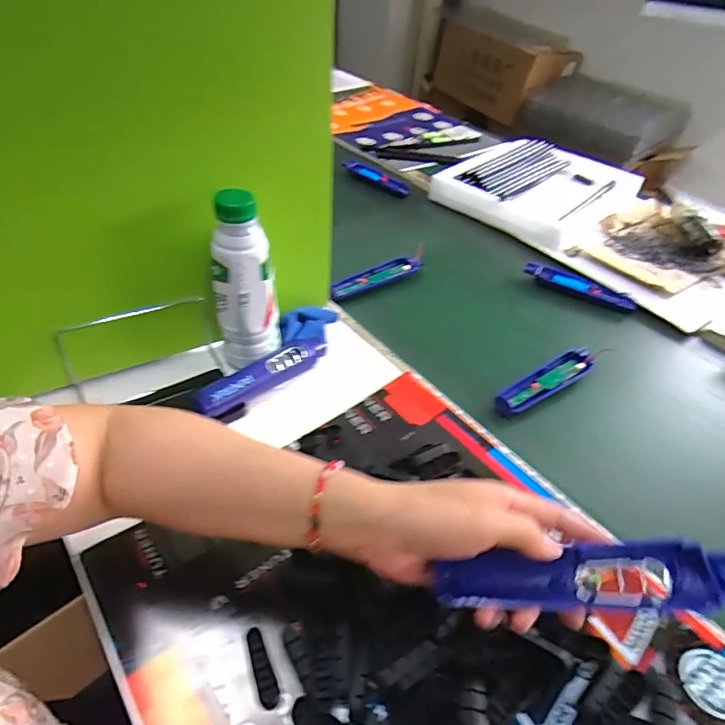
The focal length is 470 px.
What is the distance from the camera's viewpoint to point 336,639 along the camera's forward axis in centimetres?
33.4

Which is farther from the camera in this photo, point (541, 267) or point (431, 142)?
point (431, 142)

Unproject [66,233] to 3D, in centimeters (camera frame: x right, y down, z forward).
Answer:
(-27.5, -12.0, 43.9)

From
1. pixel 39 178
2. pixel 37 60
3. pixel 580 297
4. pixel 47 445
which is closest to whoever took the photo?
pixel 37 60

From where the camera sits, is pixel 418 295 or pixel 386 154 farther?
pixel 386 154

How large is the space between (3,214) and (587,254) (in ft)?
2.698

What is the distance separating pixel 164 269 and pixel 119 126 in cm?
22.2

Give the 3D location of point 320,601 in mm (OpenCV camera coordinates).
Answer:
(-32, 181, 358)

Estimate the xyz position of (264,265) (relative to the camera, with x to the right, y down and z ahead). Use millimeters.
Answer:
(-99, -98, 477)

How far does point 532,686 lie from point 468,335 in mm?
514

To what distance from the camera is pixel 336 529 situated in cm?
29.1

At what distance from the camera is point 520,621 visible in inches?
10.74

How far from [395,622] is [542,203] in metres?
0.838

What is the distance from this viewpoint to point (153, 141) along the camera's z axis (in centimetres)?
34.6

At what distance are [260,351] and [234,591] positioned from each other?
0.847 ft

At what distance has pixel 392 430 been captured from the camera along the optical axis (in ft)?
1.655

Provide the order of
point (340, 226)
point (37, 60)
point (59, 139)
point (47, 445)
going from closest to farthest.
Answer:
point (37, 60), point (47, 445), point (59, 139), point (340, 226)

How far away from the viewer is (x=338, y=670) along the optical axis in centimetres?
32.4

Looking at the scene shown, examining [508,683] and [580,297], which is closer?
[508,683]

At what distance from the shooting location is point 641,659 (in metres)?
0.357

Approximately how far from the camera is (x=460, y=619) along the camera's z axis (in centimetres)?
34.5

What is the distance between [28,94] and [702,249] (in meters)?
0.985

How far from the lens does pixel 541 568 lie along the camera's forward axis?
0.292m
